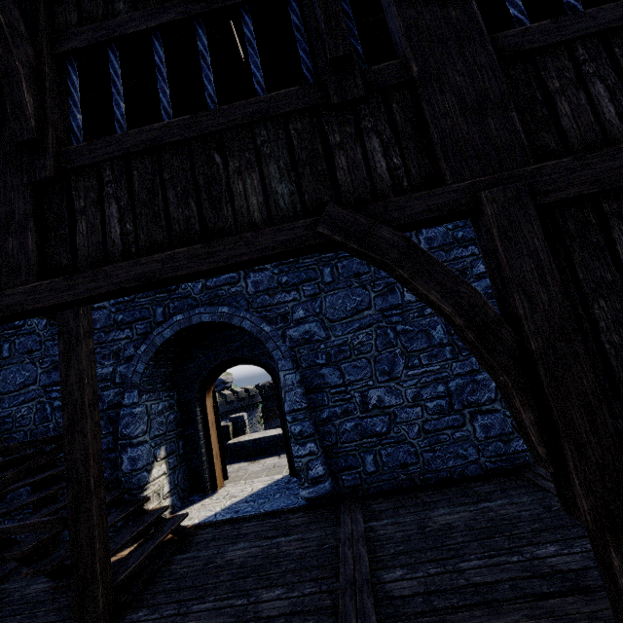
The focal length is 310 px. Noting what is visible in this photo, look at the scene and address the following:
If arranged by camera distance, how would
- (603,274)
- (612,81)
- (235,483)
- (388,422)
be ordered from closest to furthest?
(603,274)
(612,81)
(388,422)
(235,483)

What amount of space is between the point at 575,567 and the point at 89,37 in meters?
6.06

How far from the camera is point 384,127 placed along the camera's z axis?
1.86 meters

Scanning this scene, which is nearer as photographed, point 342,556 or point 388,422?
point 342,556

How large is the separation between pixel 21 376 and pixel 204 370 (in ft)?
11.9

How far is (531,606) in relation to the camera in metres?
2.64

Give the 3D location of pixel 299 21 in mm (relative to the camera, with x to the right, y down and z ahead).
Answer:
(-80, -1914, 2059)

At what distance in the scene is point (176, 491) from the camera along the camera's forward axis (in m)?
6.61

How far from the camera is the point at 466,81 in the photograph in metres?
1.81

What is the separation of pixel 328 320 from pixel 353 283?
0.88 m

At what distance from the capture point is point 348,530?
4.42 metres

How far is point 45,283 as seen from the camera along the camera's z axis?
73.5 inches

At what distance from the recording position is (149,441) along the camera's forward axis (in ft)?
20.0

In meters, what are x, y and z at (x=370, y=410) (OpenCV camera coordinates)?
(1.07, 1.80, 5.67)

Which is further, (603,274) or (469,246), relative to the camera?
(469,246)

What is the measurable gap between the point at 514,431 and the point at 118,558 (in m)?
6.90

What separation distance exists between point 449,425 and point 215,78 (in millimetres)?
6224

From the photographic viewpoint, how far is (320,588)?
3420 millimetres

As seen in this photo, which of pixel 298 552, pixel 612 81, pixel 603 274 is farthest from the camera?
pixel 298 552

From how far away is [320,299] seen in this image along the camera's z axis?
6.09 m

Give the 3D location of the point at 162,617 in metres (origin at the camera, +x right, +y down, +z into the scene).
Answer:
(-1.67, 3.41, 3.47)

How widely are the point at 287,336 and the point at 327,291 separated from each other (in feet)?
3.84

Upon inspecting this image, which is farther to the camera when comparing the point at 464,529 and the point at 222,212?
the point at 464,529
